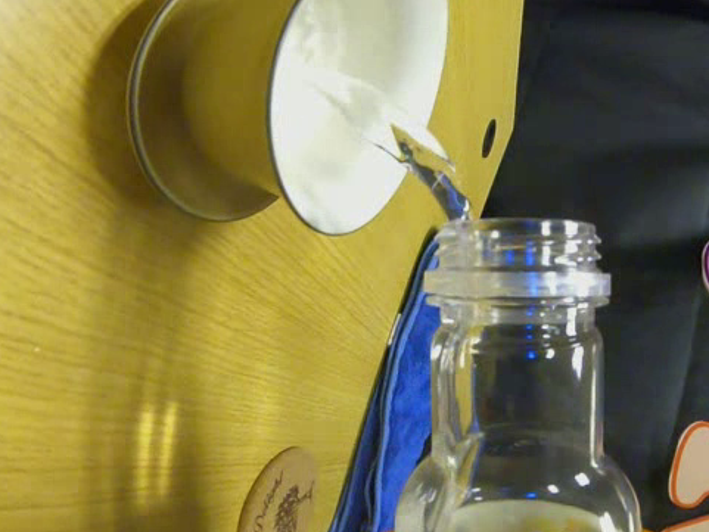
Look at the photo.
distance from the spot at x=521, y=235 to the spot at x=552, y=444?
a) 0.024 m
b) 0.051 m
b
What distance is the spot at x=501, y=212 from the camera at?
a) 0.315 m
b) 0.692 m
b
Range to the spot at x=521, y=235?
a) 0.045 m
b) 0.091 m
b
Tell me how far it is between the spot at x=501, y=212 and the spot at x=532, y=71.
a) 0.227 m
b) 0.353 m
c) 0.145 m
b
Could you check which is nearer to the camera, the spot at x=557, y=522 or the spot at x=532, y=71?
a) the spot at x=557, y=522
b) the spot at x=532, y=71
a
